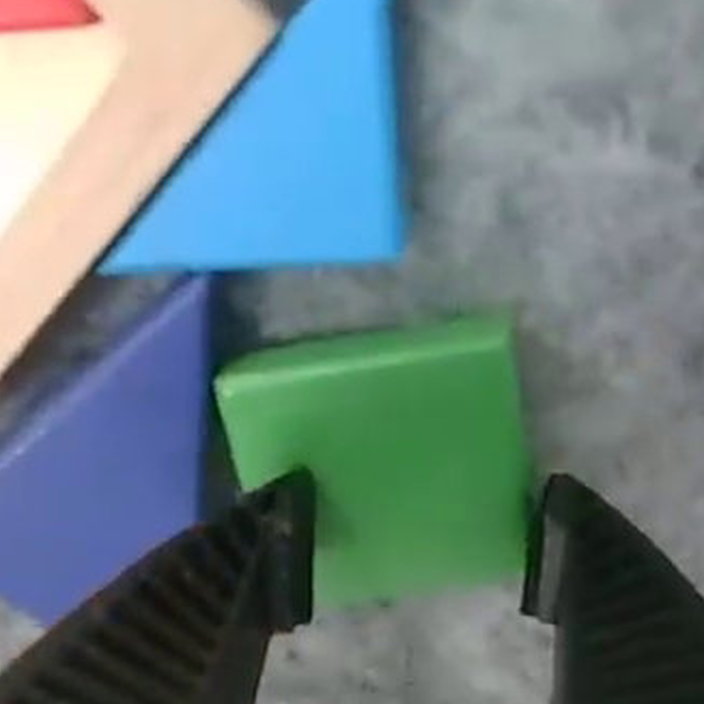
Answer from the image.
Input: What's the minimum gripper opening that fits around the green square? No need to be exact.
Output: Approximately 3 centimeters.
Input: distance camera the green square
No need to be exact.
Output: Approximately 12 centimeters.
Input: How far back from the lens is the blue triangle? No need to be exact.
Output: Approximately 10 centimeters.
